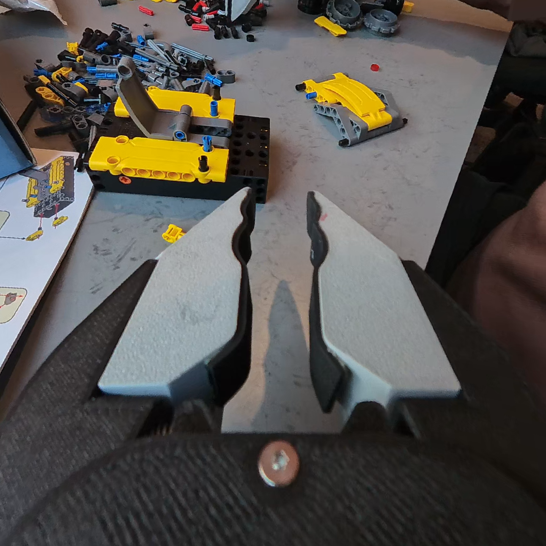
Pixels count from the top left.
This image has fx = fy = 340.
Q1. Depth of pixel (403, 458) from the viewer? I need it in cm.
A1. 5.4 centimetres

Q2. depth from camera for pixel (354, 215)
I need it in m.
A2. 0.219 metres

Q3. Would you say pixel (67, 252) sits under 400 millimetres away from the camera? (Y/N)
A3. Y

